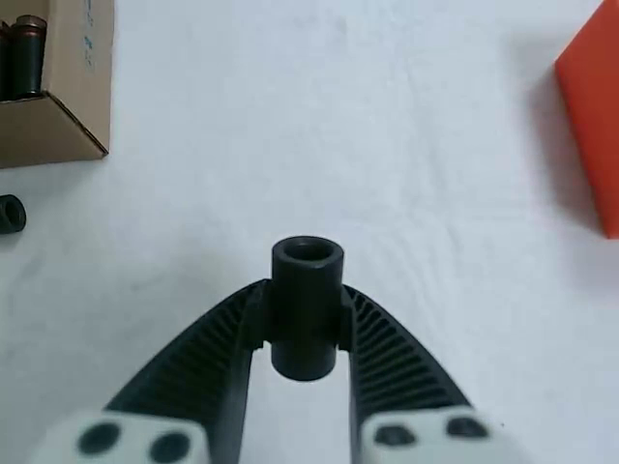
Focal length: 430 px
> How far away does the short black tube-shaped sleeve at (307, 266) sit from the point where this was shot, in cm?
11.9
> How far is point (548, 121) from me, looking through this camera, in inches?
8.7
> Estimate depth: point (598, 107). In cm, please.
20.0
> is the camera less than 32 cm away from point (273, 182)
Yes.
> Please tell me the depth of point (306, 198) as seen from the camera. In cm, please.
20.9
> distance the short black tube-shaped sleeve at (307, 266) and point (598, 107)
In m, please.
0.168
